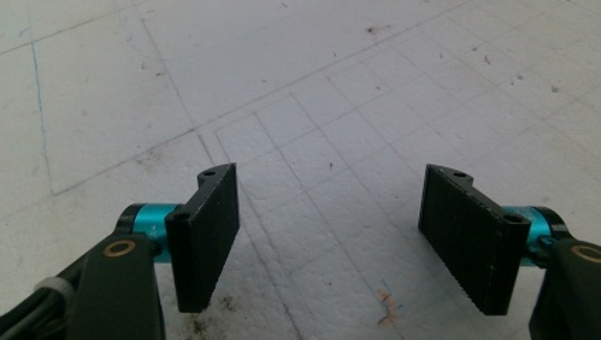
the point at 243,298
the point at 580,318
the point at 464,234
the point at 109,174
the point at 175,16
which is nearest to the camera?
the point at 580,318

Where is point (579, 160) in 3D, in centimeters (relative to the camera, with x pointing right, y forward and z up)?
(10.6, 11.6, 0.4)

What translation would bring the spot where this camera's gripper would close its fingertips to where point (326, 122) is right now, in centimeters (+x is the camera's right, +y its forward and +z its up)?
(0.2, 2.3, 2.9)

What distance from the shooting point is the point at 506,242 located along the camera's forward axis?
0.063 meters

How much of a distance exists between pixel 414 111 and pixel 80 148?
0.504 ft

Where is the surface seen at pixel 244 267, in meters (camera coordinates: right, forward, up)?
(-0.019, 0.107, -0.034)

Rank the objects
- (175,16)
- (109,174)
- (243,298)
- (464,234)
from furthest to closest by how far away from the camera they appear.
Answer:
1. (175,16)
2. (109,174)
3. (243,298)
4. (464,234)

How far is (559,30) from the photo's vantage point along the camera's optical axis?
0.507 ft

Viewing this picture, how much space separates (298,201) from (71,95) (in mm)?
139

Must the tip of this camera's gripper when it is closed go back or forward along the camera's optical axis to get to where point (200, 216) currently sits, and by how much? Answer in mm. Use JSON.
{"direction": "back", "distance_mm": 43}

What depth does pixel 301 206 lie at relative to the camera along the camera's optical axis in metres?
0.117

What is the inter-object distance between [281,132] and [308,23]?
8.0 cm

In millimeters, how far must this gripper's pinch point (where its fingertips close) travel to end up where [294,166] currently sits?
20

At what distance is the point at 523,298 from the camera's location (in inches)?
3.59

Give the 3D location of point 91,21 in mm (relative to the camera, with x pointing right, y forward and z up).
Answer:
(-136, 199, 97)

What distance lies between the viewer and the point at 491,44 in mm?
154

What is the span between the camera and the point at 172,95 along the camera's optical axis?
0.508 feet

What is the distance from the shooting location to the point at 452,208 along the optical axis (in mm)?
79

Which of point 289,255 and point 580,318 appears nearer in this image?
point 580,318

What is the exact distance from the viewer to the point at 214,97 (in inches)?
5.96

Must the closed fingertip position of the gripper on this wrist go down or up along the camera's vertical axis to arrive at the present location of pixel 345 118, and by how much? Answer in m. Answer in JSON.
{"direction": "up", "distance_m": 0.031}

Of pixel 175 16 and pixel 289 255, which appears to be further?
pixel 175 16

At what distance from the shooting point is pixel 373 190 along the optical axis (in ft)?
0.385

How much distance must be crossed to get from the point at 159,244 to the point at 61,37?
7.67 inches

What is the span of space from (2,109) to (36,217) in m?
0.080

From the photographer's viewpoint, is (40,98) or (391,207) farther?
(40,98)

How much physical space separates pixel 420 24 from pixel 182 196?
0.494 ft
